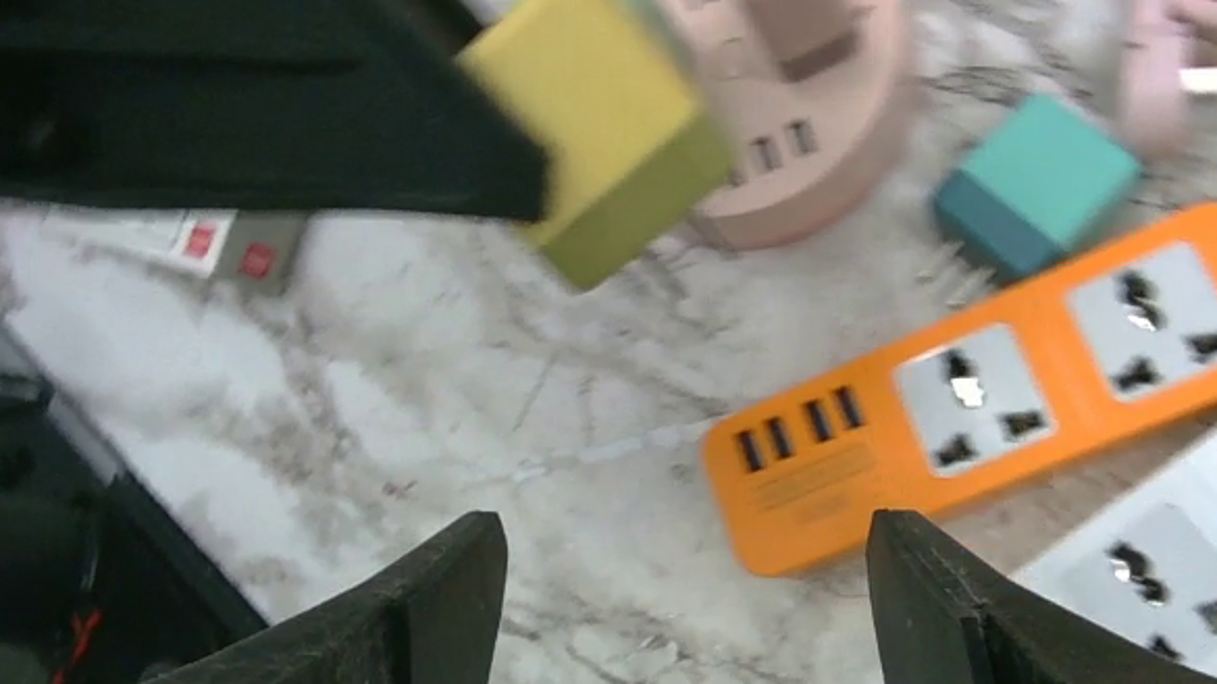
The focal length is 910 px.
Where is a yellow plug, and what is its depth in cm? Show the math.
Location: (573, 67)
Endpoints: (503, 19), (662, 232)
Size in the image = √((662 - 503)² + (232 - 19)²) = 266 px
Physical size ≈ 4.4 cm
Distance from the camera = focal length · physical size / size in the image = 910 · 4.4 / 266 = 15.1 cm
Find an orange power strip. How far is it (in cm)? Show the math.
Location: (1136, 337)
Endpoints: (967, 311), (1038, 475)
Size in the image = √((1038 - 967)² + (475 - 311)²) = 179 px
Physical size ≈ 4.8 cm
Distance from the camera = focal length · physical size / size in the image = 910 · 4.8 / 179 = 24.4 cm
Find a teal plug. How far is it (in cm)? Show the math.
Location: (1032, 192)
Endpoints: (968, 258), (1098, 129)
Size in the image = √((1098 - 968)² + (258 - 129)²) = 183 px
Physical size ≈ 4.9 cm
Distance from the camera = focal length · physical size / size in the image = 910 · 4.9 / 183 = 24.4 cm
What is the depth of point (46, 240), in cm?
44.4
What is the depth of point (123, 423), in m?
0.40
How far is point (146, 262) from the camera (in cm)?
41.4
